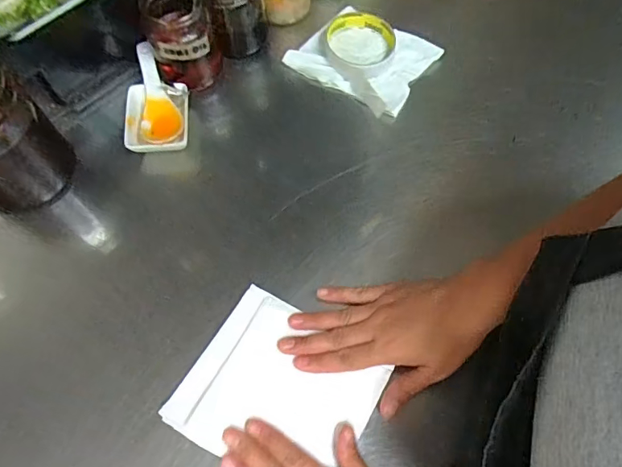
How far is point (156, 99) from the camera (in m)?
0.461
